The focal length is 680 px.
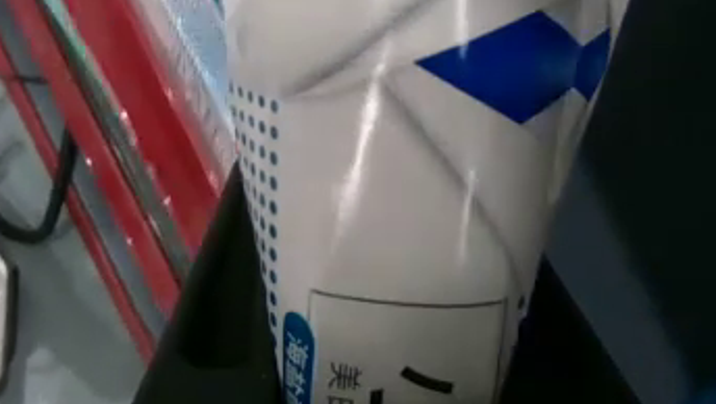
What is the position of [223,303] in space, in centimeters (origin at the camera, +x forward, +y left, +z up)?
(8.8, 1.8, -1.3)

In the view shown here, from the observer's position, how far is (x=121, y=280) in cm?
103.5

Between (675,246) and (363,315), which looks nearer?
(363,315)

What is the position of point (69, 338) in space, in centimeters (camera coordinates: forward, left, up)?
(107.6, 47.8, -22.5)

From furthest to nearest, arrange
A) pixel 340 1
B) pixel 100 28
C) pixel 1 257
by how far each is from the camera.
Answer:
pixel 1 257, pixel 100 28, pixel 340 1

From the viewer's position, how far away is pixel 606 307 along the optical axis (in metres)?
0.303

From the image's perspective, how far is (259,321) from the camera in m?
0.086

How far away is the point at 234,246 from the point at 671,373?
0.278 metres

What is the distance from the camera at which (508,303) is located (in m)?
0.073

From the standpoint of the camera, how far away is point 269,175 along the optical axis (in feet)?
0.228

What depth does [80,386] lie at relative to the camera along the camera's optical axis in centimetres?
107.6

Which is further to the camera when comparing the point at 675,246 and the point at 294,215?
the point at 675,246

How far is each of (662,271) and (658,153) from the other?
54 mm

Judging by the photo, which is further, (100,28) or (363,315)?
(100,28)

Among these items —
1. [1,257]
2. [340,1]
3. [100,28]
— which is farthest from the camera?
[1,257]

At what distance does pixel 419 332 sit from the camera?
7.0 centimetres

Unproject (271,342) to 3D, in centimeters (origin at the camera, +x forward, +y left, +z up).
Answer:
(8.2, 1.1, -1.7)

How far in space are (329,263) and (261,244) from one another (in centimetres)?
1.2

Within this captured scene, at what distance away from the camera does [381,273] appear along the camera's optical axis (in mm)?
67

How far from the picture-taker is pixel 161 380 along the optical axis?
0.077 meters

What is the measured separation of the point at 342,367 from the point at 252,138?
2.6 cm

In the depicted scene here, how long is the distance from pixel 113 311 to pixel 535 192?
44.33 inches
